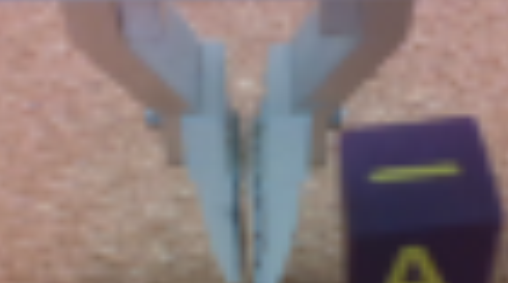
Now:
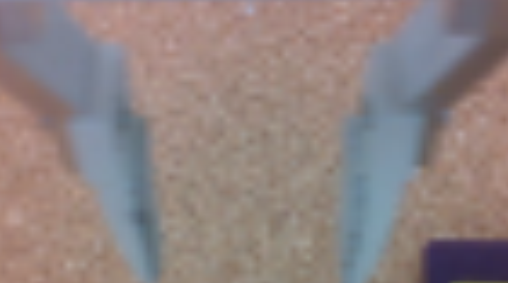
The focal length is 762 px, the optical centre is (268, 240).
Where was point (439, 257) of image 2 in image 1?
moved
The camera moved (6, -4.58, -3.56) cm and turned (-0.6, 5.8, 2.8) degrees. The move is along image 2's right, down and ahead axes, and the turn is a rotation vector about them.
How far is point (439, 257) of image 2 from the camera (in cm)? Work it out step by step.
Match in image 1: it moved, so can't triangulate
Estimated depth: about 22.8 cm
